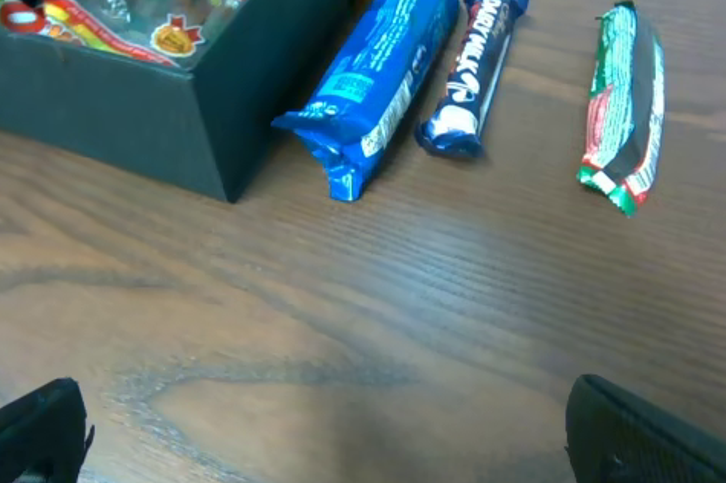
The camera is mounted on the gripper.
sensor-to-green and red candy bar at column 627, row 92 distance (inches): 9.8
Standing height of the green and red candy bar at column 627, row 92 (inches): 1.0
